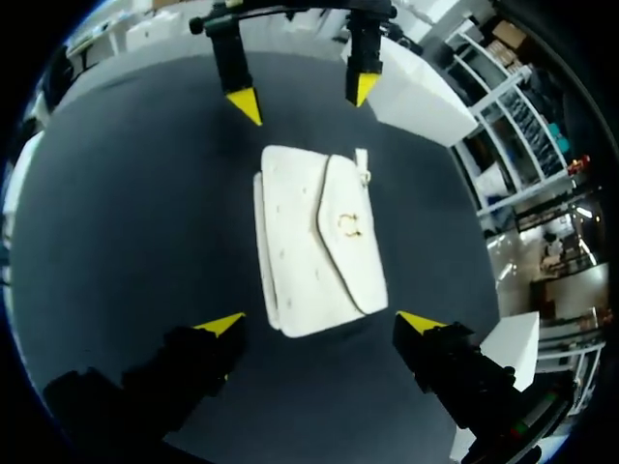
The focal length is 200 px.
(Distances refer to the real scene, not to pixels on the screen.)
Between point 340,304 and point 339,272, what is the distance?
0.104 ft

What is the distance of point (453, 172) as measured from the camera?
1.578 ft

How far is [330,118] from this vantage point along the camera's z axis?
1.134 feet

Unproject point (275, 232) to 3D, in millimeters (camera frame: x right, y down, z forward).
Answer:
(-41, -7, 188)

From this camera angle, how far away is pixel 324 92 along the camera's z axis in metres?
0.370

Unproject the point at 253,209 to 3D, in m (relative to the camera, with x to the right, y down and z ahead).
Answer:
(-0.082, -0.038, 0.245)

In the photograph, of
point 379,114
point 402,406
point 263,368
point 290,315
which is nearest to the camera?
point 290,315

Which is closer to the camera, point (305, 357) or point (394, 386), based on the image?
point (305, 357)

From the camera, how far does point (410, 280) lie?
1.001 ft

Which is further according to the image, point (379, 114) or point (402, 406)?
point (379, 114)

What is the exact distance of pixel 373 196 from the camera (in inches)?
12.75

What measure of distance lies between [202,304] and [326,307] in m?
0.136

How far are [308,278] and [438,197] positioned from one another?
1.245 feet

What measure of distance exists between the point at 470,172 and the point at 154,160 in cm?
267.1

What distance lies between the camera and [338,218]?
21.8 cm

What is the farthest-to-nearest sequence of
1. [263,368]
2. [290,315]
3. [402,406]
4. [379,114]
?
1. [379,114]
2. [402,406]
3. [263,368]
4. [290,315]

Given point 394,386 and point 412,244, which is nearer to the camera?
point 394,386

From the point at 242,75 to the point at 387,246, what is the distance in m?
0.287

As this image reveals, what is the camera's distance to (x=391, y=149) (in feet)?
1.263

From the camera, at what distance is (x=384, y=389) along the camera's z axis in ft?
0.776

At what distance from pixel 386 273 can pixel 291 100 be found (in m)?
0.356

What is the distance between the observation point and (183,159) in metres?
0.224

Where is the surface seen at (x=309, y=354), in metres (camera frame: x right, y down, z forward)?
(-0.012, 0.137, 0.219)
